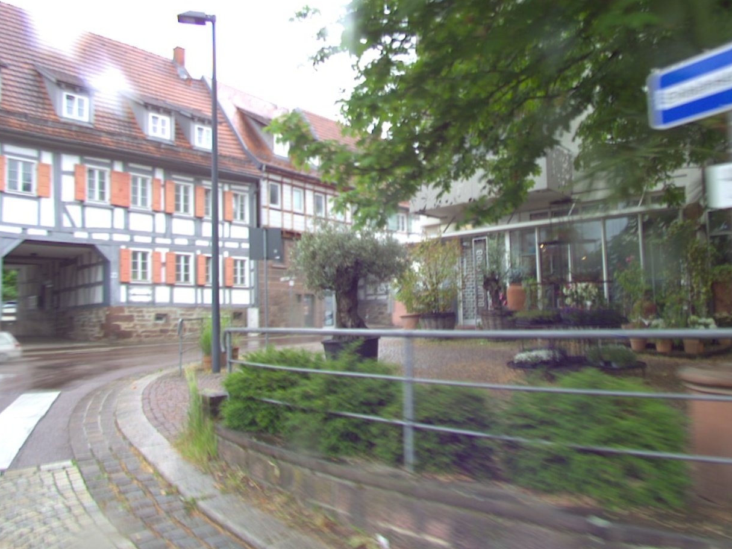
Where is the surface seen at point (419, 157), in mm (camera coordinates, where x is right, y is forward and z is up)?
(495, 5517, 1038)

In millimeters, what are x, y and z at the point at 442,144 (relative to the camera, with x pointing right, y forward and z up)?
(750, 5920, 1232)

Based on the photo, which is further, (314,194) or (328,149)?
(314,194)

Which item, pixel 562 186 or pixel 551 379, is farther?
pixel 562 186

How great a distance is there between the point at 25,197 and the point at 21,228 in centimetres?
102

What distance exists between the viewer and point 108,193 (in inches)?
869

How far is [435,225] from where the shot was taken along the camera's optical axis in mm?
37964

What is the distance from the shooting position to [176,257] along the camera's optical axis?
78.4 ft

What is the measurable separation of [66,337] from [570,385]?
2258 cm

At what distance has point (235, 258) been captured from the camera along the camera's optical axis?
2601 cm

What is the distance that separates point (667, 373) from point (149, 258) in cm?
1954

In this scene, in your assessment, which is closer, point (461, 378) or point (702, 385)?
point (702, 385)

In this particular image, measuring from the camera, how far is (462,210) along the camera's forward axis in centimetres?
657

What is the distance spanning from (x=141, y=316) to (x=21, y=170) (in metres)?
6.30

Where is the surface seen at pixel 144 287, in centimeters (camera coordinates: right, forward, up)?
(-838, 2275, -47)

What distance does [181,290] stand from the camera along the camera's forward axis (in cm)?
2388

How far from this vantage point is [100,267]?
22.5 meters

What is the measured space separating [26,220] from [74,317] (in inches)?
211

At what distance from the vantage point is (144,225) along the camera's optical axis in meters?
22.9

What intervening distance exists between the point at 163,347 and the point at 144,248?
416cm

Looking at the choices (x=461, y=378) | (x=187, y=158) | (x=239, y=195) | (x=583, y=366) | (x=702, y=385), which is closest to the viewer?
(x=702, y=385)

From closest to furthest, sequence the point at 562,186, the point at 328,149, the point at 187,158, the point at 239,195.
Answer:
the point at 328,149, the point at 562,186, the point at 187,158, the point at 239,195

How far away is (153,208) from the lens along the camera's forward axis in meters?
23.3
